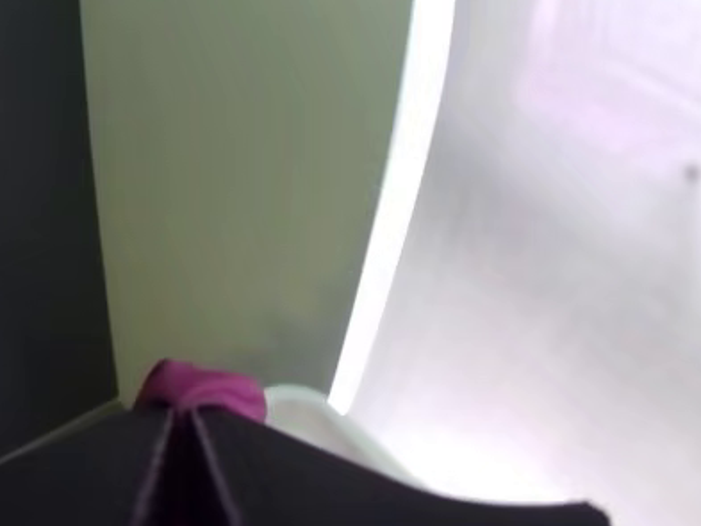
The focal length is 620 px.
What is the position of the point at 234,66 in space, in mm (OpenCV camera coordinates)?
(-120, -214, 640)

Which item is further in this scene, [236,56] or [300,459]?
[236,56]

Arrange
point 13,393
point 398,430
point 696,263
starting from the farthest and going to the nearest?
point 13,393, point 398,430, point 696,263

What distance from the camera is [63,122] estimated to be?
847mm

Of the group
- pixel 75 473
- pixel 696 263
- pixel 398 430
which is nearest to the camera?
pixel 75 473

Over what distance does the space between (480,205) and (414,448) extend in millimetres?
321

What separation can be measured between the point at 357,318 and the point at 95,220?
0.566m

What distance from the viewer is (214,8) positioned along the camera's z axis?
621mm

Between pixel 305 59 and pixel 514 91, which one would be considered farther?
pixel 305 59

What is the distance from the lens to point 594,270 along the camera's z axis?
1.581ft

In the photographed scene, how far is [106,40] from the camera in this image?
77.9 cm

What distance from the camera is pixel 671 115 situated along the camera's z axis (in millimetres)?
392

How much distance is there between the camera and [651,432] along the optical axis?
493 mm

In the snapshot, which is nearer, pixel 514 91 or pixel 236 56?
pixel 514 91

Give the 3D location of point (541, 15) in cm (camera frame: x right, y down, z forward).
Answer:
(15.3, -17.9, 42.3)

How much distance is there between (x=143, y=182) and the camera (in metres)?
0.869

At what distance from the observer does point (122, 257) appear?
1010mm

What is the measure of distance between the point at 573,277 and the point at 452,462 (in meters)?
0.284

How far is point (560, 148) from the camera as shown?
0.461m

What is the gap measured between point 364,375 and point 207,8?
45.6cm

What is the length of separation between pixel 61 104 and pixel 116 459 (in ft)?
2.970

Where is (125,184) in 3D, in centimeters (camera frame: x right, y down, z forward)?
(-34.6, -12.4, 90.6)

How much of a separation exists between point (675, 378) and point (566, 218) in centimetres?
16.5
